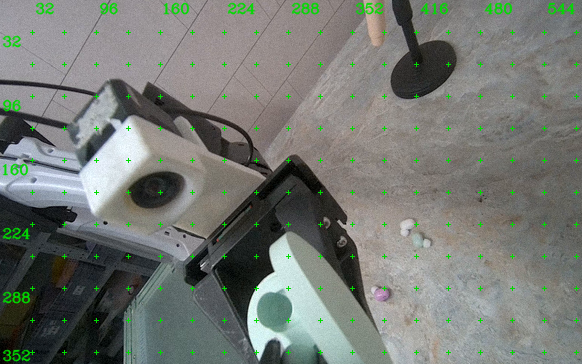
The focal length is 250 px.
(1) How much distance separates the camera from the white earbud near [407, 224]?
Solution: 386 mm
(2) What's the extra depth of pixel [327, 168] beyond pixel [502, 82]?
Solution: 161 mm
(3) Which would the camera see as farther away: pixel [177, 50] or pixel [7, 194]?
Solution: pixel [177, 50]
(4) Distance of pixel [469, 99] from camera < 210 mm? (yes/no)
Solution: no
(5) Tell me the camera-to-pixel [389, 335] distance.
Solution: 342 mm
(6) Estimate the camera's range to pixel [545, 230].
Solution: 290 mm
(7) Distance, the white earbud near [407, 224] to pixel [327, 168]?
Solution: 224 mm
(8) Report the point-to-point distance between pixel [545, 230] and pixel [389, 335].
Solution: 228 mm
